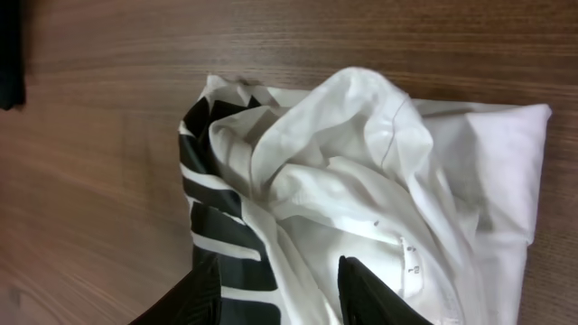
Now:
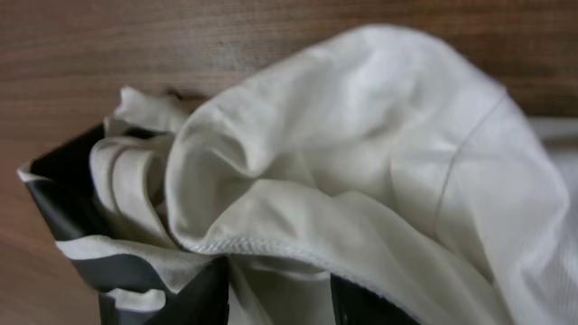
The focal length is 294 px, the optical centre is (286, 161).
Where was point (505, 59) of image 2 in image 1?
[416, 64]
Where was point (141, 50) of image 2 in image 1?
[210, 50]
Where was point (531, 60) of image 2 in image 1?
[428, 65]
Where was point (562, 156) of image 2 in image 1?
[440, 115]
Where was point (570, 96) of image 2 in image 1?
[445, 84]
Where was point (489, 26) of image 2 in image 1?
[408, 47]
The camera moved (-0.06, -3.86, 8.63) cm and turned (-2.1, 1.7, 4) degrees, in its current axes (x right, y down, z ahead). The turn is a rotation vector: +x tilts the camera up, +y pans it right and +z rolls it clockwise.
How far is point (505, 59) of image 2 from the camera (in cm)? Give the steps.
Same point in image 1: (416, 64)
Lens distortion: small
With the camera's turn undone = (416, 64) rotated by (2.1, -1.7, -4) degrees = (400, 45)
Shift in x = 400 − 505 = -105 px
Pixels from centre = 400 − 286 = 114 px
Depth = (focal length × move right − pixels from centre × move ahead) ÷ shift = (294 × (-0.06) − 114 × 8.63) ÷ (-105) = (-17.64 − 983.82) ÷ (-105) = -1001.46 ÷ (-105) = 9.5 cm
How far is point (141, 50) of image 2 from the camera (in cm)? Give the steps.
Same point in image 1: (210, 50)
Lens distortion: small
With the camera's turn undone = (210, 50) rotated by (2.1, -1.7, -4) degrees = (191, 43)
Shift in x = 191 − 141 = 50 px
Pixels from centre = 191 − 286 = -95 px
Depth = (focal length × move right − pixels from centre × move ahead) ÷ shift = (294 × (-0.06) − (-95) × 8.63) ÷ 50 = (-17.64 − (-819.85)) ÷ 50 = 802.21 ÷ 50 = 16.0 cm
